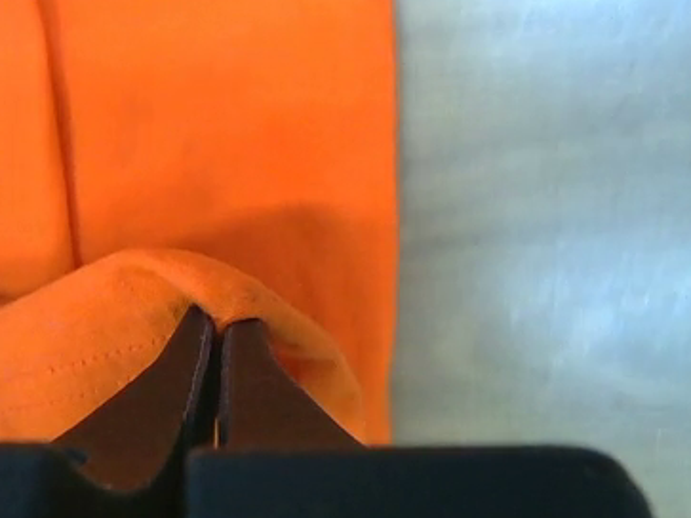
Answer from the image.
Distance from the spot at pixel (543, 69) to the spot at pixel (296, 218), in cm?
approx. 7.2 centimetres

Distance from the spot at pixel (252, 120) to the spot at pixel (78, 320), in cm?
approx. 7.2 centimetres

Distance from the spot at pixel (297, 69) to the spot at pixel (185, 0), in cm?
approx. 3.4 centimetres

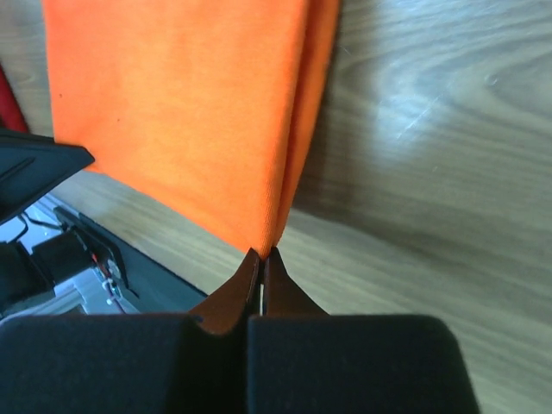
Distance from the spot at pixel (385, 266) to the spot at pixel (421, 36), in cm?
approx. 9.4 centimetres

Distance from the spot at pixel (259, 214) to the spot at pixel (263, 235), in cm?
approx. 1.4 centimetres

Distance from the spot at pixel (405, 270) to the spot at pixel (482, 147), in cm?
approx. 6.3 centimetres

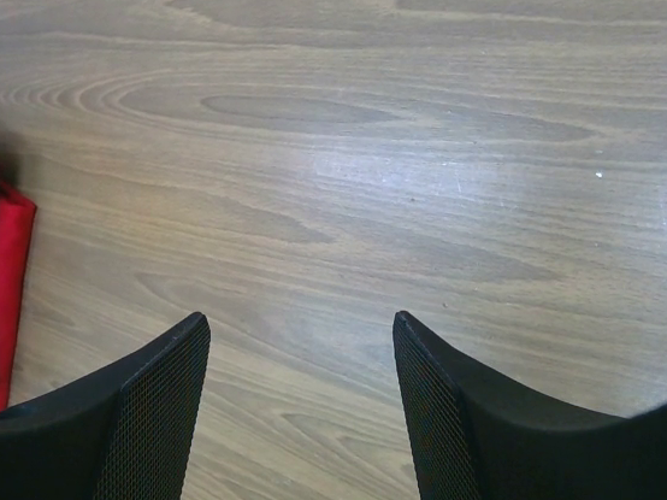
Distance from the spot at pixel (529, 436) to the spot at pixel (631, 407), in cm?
approx. 22.7 centimetres

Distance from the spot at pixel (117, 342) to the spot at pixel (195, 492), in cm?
approx. 14.6 centimetres

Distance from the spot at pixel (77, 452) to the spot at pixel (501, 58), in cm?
approx. 26.1 centimetres

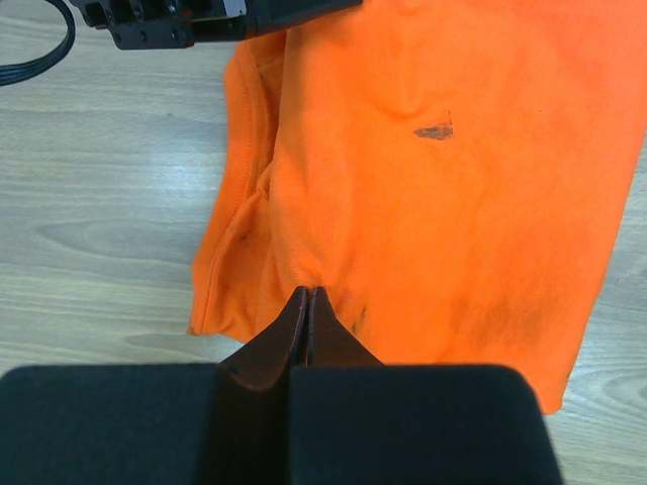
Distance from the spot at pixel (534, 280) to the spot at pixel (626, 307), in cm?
approx. 6.5 centimetres

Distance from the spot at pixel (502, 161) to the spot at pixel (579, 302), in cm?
approx. 8.3 centimetres

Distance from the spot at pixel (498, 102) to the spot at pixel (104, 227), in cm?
approx. 25.1 centimetres

